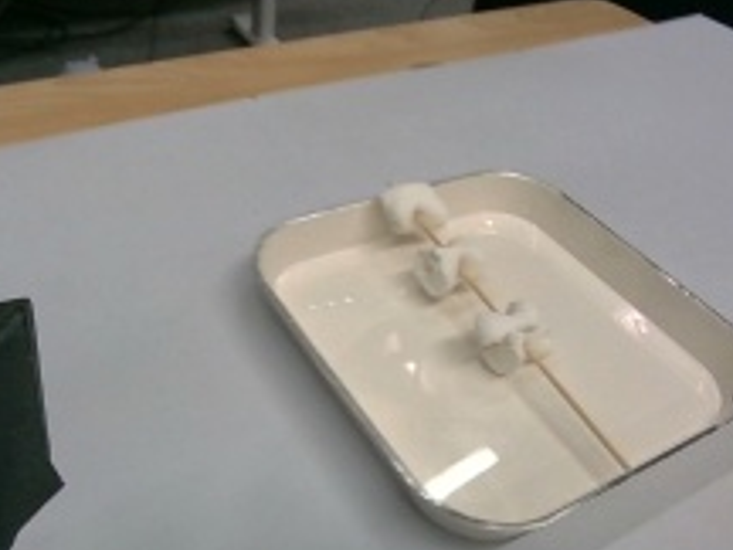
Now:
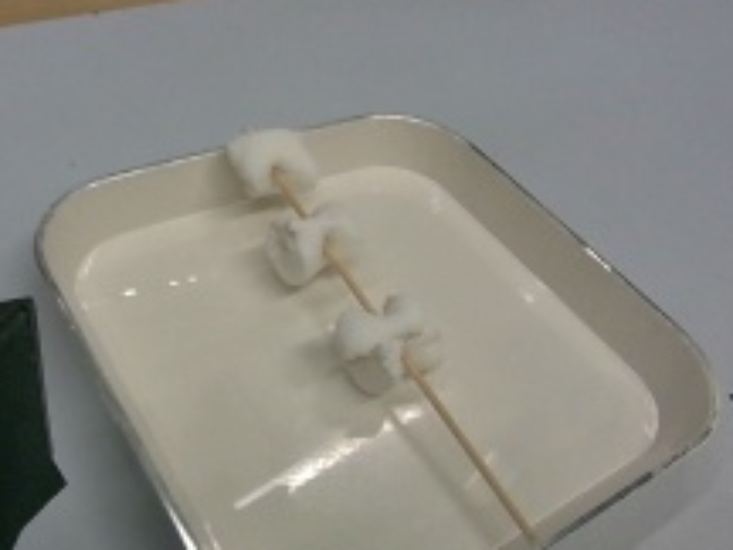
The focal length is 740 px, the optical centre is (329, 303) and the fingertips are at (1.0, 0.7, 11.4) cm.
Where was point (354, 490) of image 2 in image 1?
[493, 439]
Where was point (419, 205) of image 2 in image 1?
[521, 241]
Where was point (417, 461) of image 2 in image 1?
[538, 421]
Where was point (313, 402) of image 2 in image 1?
[458, 379]
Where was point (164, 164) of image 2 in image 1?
[334, 209]
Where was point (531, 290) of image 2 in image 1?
[614, 303]
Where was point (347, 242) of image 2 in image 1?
[476, 264]
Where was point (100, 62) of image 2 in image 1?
[263, 135]
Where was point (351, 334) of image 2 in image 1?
[486, 327]
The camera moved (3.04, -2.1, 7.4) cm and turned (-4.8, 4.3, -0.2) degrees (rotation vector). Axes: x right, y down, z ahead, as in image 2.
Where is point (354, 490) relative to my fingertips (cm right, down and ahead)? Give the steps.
In image 1: (493, 439)
Lens distortion: small
With the camera's turn undone = (493, 439) rotated by (4.8, -4.3, 0.2) degrees = (434, 375)
Disparity in y = 375 − 490 = -115 px
Pixels from centre = 375 − 303 = 72 px
Depth = (focal length × move down − pixels from centre × move ahead) / disparity = (740 × (-2.1) − 72 × 7.4) / (-115) = (-1554 − 532.8) / (-115) = -2086.8 / (-115) = 18.1 cm
Right of the camera = (x − centre x) × depth / focal length = (354 − 329) × 18.1 / 740 = 0.6 cm
Down from the camera = (y − centre y) × depth / focal length = (490 − 303) × 18.1 / 740 = 4.6 cm
From the fingertips = (right, down, depth) − fingertips = (0.6, 4.6, 18.1) − (1.0, 0.7, 11.4) = (-0.4, 3.9, 6.7) cm
Between the fingers? no
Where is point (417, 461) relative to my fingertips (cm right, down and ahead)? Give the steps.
In image 1: (538, 421)
Lens distortion: small
With the camera's turn undone = (538, 421) rotated by (4.8, -4.3, 0.2) degrees = (477, 357)
Disparity in y = 357 − 461 = -104 px
Pixels from centre = 357 − 303 = 54 px
Depth = (focal length × move down − pixels from centre × move ahead) / disparity = (740 × (-2.1) − 54 × 7.4) / (-104) = (-1554 − 399.6) / (-104) = -1953.6 / (-104) = 18.8 cm
Right of the camera = (x − centre x) × depth / focal length = (417 − 329) × 18.8 / 740 = 2.2 cm
Down from the camera = (y − centre y) × depth / focal length = (461 − 303) × 18.8 / 740 = 4.0 cm
From the fingertips = (right, down, depth) − fingertips = (2.2, 4.0, 18.8) − (1.0, 0.7, 11.4) = (1.2, 3.3, 7.4) cm
Between the fingers? no
